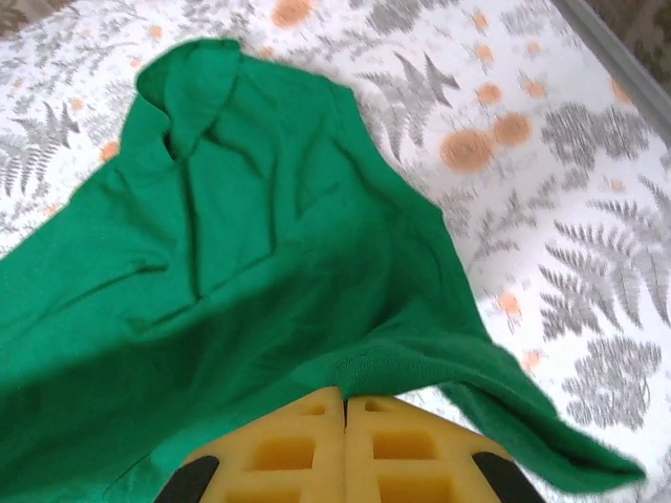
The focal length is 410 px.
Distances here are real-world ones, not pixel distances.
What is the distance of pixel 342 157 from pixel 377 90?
0.080m

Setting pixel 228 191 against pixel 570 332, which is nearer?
pixel 570 332

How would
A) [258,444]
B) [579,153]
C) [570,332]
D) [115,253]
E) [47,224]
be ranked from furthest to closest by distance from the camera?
[47,224], [115,253], [579,153], [570,332], [258,444]

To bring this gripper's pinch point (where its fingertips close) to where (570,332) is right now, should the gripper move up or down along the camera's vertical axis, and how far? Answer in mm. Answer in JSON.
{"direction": "down", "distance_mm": 23}

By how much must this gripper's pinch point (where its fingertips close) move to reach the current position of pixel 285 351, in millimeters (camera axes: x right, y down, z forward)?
(-41, 41, 219)

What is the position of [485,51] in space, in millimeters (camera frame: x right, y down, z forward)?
(132, -178, 363)

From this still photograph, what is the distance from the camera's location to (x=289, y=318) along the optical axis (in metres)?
0.321

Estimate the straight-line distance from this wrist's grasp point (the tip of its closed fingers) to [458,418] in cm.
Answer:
23.1

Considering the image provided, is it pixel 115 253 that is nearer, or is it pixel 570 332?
pixel 570 332

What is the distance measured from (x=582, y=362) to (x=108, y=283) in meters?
0.386

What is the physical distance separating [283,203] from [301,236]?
0.035 meters

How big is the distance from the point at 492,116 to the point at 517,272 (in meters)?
0.136

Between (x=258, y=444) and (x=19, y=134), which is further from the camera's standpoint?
(x=19, y=134)

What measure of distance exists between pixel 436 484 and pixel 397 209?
11.10 inches

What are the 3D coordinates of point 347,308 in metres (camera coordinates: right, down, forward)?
(0.007, 0.044, 0.317)

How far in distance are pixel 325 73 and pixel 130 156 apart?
0.653 ft

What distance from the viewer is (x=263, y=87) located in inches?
15.05

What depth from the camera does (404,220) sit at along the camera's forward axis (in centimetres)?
32.8

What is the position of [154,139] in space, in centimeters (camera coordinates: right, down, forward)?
(-16.9, -10.3, 37.5)

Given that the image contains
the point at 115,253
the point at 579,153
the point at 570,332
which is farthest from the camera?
the point at 115,253

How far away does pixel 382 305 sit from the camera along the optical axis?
312 millimetres

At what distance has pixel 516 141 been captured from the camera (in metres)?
0.336

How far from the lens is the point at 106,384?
336 mm

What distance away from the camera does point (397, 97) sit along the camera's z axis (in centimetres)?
36.9

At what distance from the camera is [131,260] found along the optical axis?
360 millimetres

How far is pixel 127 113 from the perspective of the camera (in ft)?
1.289

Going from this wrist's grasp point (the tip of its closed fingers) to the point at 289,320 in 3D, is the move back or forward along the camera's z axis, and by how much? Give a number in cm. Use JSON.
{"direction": "forward", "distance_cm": 22.7}
